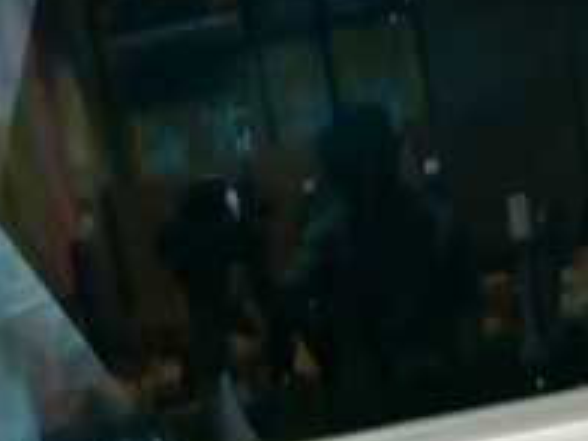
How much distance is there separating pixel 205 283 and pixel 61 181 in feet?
0.411

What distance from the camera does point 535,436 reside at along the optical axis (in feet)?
2.278

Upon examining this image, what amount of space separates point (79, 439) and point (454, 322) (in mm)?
282

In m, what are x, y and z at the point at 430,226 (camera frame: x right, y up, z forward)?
(0.092, -0.006, 0.707)

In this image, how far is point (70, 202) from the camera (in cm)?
68.3

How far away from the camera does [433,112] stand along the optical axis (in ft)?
2.309

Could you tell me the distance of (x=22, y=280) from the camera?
2.239ft

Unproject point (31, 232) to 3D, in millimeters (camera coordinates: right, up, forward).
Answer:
(-188, -8, 682)

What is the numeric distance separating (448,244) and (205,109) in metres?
0.194

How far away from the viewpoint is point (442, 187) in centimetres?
70.7

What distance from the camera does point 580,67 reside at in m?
0.711

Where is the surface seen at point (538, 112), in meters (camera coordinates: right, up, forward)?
(0.163, 0.071, 0.710)

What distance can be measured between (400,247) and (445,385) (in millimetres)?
105

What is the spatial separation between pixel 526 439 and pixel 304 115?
10.73 inches

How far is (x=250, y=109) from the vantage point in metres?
0.693

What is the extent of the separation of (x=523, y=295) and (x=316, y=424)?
17.1 centimetres

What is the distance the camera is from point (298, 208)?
698 mm

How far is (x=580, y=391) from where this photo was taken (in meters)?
0.719
